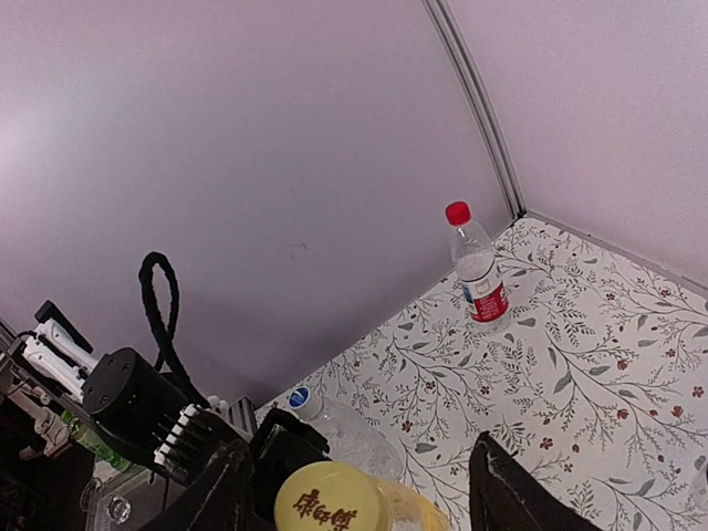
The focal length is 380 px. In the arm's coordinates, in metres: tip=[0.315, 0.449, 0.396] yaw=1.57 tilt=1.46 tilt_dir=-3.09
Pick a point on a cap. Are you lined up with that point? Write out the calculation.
Cap: at (333, 501)
Going straight down, the gripper lands: below the image
Error right in the image ≈ -0.011 m
Error up in the image ≈ -0.010 m (measured parallel to the ground, though from here the point appears above the landing spot)
Image right, in the arm's axes = (cos(yaw), sin(yaw)) = (cos(1.57), sin(1.57)) = (0.001, 1.000)
Image up, in the arm's axes = (-sin(yaw), cos(yaw)) = (-1.000, 0.001)
Move = error right * image right + error up * image up = -0.011 * (0.001, 1.000) + (-0.010) * (-1.000, 0.001) = (0.010, -0.011) m
New position = tip + move = (0.315, 0.449) + (0.010, -0.011) = (0.325, 0.438) m
Distance to move = sqrt(0.010^2 + (-0.011)^2) = 0.015 m
Lined up (within 0.02 m)? 0.015 < 0.02, so yes
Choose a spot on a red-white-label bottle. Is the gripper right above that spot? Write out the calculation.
Red-white-label bottle: at (478, 271)
Going straight down, the gripper lands: below the image
Error right in the image ≈ 0.064 m
Error up in the image ≈ 0.369 m
Image right, in the arm's axes = (cos(yaw), sin(yaw)) = (cos(1.57), sin(1.57)) = (0.001, 1.000)
Image up, in the arm's axes = (-sin(yaw), cos(yaw)) = (-1.000, 0.001)
Move = error right * image right + error up * image up = 0.064 * (0.001, 1.000) + 0.369 * (-1.000, 0.001) = (-0.369, 0.064) m
New position = tip + move = (0.315, 0.449) + (-0.369, 0.064) = (-0.054, 0.513) m
Distance to move = sqrt((-0.369)^2 + 0.064^2) = 0.375 m
Lined up (within 0.02 m)? 0.375 >= 0.02, so no
